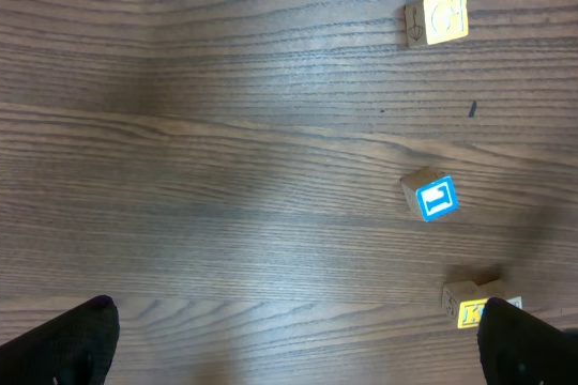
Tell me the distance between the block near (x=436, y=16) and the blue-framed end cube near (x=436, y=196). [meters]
0.130
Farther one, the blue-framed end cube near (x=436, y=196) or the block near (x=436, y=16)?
blue-framed end cube
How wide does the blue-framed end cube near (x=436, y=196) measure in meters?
0.031
